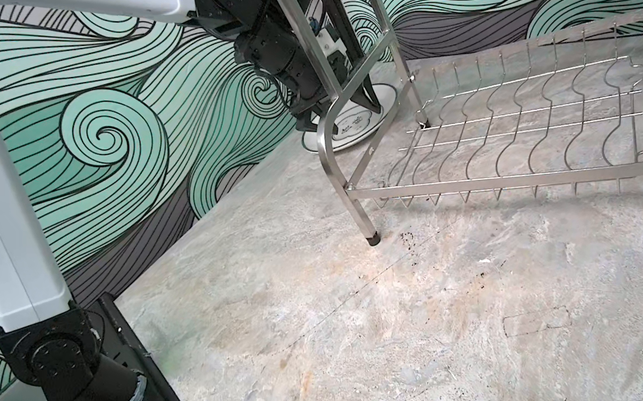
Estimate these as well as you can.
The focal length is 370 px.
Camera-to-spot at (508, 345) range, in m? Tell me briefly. Depth: 0.275 m.
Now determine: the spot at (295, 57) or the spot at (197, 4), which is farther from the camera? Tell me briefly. I think the spot at (295, 57).
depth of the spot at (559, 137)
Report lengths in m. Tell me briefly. The depth is 0.410 m.
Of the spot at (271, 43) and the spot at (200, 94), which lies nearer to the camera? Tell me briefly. The spot at (271, 43) is in front.
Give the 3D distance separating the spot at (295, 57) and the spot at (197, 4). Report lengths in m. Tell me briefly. About 0.122 m apart.
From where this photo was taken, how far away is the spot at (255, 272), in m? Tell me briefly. 0.554 m, roughly.
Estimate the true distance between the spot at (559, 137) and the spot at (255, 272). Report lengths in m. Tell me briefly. Just about 0.440 m.
